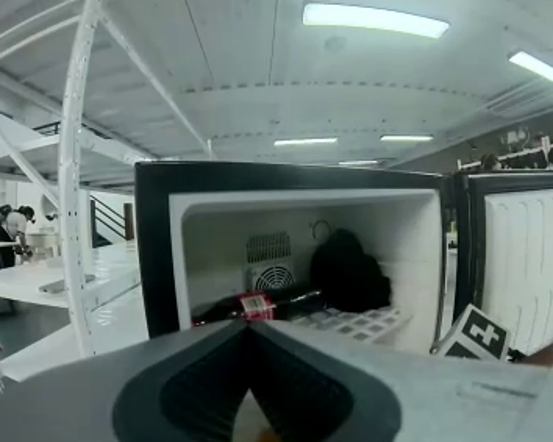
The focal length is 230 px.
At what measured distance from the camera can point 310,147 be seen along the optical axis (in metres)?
5.100

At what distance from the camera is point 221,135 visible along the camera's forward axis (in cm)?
443.2

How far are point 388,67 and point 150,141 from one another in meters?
2.900

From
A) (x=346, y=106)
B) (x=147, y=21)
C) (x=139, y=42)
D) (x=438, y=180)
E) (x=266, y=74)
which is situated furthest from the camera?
(x=346, y=106)

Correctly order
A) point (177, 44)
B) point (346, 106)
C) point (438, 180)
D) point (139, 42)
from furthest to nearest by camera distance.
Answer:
point (346, 106)
point (177, 44)
point (139, 42)
point (438, 180)

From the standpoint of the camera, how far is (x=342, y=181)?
22.4cm

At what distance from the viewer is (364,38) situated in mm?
1980

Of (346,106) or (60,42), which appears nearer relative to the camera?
(60,42)

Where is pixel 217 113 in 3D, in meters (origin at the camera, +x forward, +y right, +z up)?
(3.526, -0.931, 1.770)

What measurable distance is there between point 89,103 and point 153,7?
44.35 inches

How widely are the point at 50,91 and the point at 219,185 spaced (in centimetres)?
131.8

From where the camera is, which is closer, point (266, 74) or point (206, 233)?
point (206, 233)

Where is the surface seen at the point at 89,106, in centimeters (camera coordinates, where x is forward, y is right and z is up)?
(97.5, -102.7, 63.3)

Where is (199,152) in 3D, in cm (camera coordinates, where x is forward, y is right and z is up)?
(221.6, -77.1, 69.4)

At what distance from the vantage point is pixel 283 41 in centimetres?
199.3

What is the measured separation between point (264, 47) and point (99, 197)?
3733 millimetres

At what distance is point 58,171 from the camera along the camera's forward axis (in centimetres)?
40.3

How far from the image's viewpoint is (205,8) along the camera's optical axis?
56.24 inches

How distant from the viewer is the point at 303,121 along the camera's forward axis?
410.6cm

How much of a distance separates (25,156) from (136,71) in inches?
22.19

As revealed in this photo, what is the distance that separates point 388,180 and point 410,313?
0.255m

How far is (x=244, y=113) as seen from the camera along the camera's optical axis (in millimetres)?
3620

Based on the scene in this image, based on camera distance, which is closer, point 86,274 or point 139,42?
point 86,274
